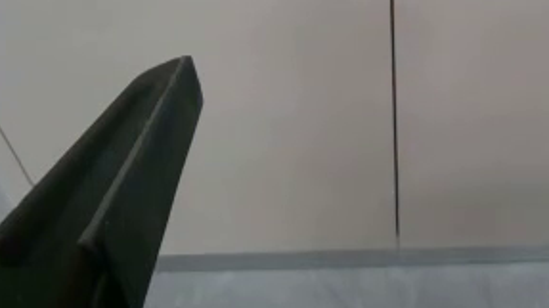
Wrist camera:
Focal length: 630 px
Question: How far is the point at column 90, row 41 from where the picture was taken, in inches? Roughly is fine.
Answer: Roughly 22 in from the viewpoint.

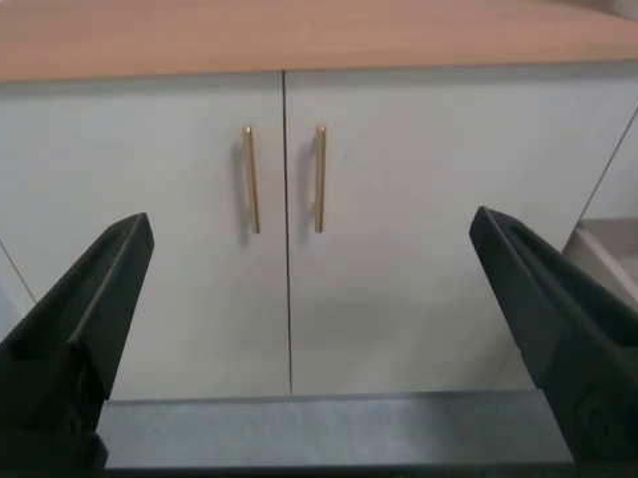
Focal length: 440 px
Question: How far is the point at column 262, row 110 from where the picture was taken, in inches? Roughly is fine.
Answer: Roughly 18 in from the viewpoint.

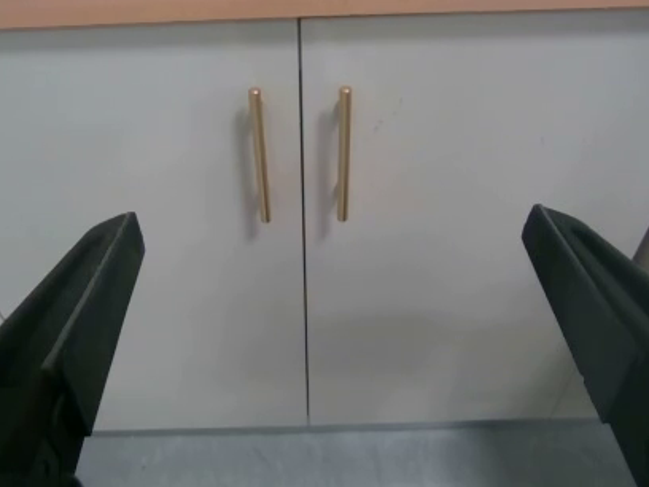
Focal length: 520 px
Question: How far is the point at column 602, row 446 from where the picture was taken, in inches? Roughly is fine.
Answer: Roughly 36 in from the viewpoint.

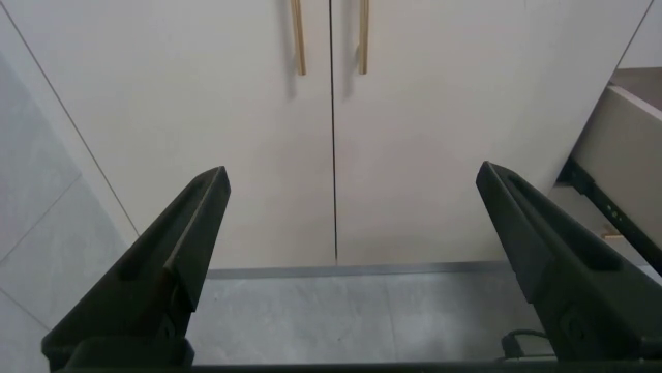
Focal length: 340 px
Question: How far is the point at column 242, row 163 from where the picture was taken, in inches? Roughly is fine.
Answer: Roughly 21 in from the viewpoint.

